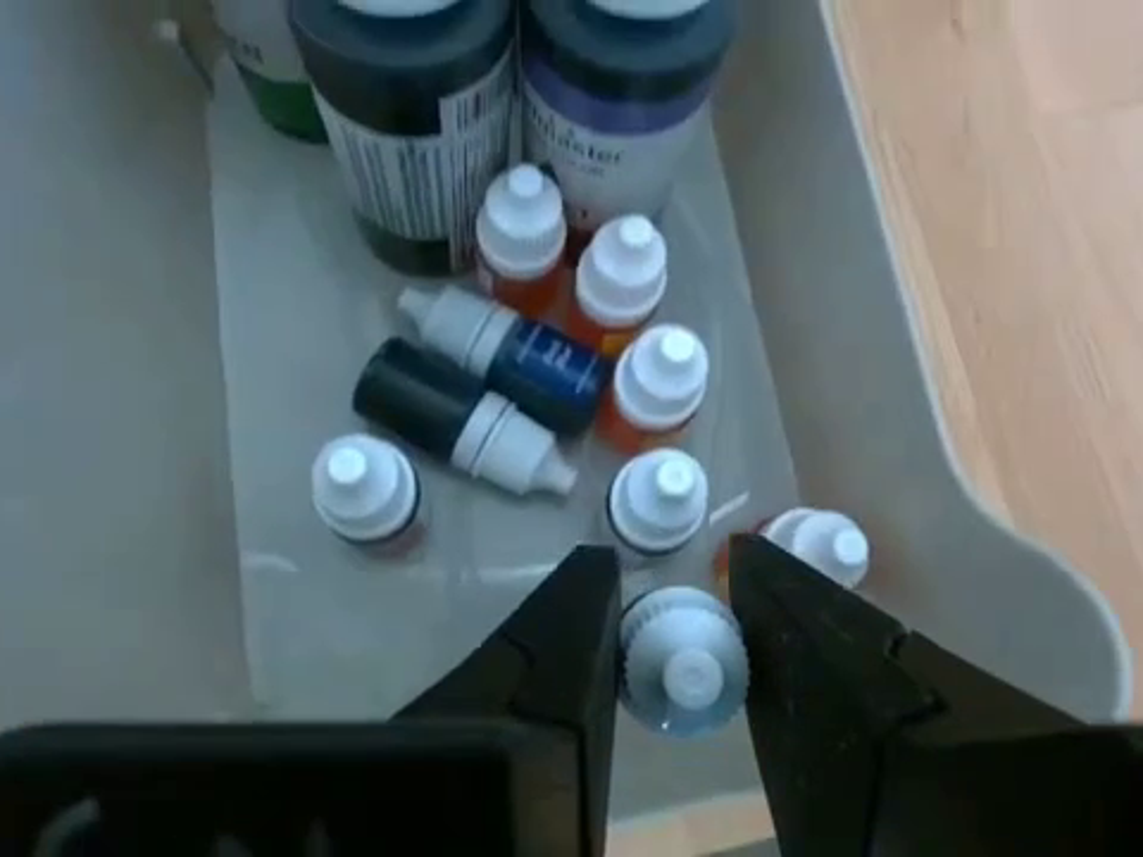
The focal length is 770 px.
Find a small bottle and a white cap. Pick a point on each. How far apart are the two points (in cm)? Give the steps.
Small bottle: pixel (513, 353), depth ≈ 15.7 cm
White cap: pixel (625, 263), depth ≈ 14.3 cm
Difference in the image plane ≈ 2.7 cm
Depth difference = 15.7 − 14.3 = 1.4 cm
Distance = √(difference in the image plane² + depth difference²) = √(2.7² + 1.4²) = 3.0 cm
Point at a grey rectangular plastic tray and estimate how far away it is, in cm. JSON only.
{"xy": [163, 293], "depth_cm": 14.6}
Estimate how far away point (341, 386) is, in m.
0.17
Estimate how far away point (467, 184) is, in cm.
14.1
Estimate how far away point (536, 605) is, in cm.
8.2
